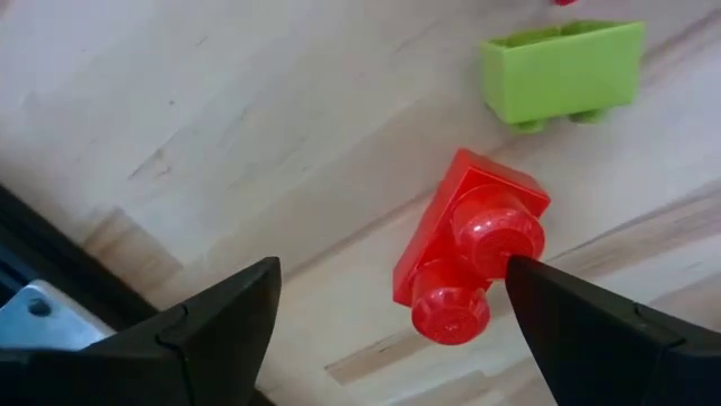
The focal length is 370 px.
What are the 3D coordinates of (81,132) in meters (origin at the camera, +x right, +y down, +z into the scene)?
(-0.111, -0.029, 0.142)

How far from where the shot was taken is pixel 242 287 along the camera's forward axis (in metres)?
0.08

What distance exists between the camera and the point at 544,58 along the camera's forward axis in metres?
0.09

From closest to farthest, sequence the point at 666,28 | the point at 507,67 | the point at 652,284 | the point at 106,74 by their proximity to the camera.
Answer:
the point at 507,67 → the point at 666,28 → the point at 106,74 → the point at 652,284

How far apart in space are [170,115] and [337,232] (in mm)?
78

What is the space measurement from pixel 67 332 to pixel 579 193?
0.22 metres

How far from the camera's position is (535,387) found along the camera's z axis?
0.19 meters

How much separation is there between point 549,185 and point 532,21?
0.06 m

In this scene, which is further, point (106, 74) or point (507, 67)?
point (106, 74)

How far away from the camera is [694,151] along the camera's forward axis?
126 millimetres

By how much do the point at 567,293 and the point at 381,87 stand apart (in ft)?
0.28

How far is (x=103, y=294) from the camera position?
167mm

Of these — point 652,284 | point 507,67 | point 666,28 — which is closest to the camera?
point 507,67

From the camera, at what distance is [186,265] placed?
16.9 cm

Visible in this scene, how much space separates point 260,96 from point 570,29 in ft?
0.33

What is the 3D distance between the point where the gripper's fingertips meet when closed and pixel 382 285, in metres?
0.06

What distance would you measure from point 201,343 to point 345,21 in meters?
0.10

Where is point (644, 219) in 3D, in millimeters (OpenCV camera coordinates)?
(109, 5, 140)

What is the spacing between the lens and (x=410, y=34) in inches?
4.60

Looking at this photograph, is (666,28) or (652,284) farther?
(652,284)

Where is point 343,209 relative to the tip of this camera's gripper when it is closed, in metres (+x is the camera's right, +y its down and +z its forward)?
(-0.018, -0.018, 0.039)

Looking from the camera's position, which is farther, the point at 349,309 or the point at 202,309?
the point at 349,309

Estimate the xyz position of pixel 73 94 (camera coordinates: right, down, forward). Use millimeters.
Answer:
(-109, -42, 135)

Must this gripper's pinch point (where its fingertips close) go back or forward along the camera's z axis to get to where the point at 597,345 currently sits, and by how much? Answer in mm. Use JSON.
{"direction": "back", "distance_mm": 38}

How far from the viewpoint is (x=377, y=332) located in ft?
0.58

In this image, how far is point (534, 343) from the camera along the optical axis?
9.3cm

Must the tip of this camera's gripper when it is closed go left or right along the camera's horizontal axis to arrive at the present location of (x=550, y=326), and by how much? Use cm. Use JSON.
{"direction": "right", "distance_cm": 3.4}
